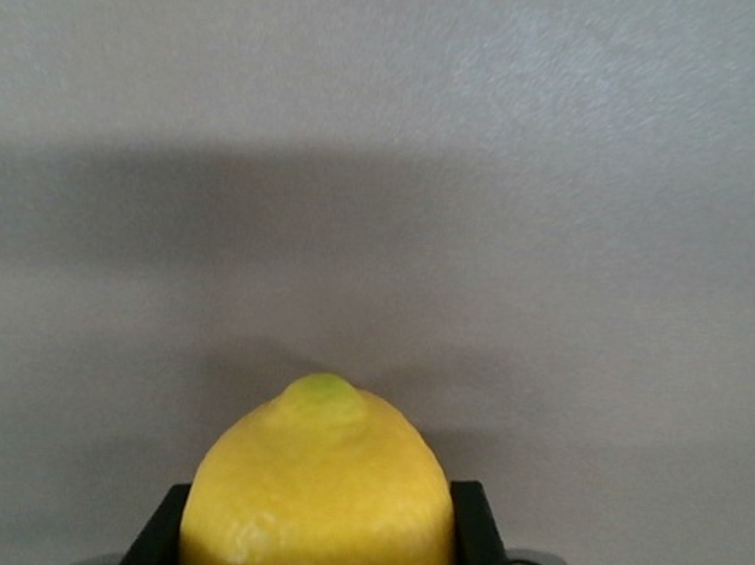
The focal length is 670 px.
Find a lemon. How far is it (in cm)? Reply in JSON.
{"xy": [318, 521], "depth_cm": 11.5}
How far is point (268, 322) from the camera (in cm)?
17.8
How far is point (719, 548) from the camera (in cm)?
18.6
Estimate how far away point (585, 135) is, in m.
0.165
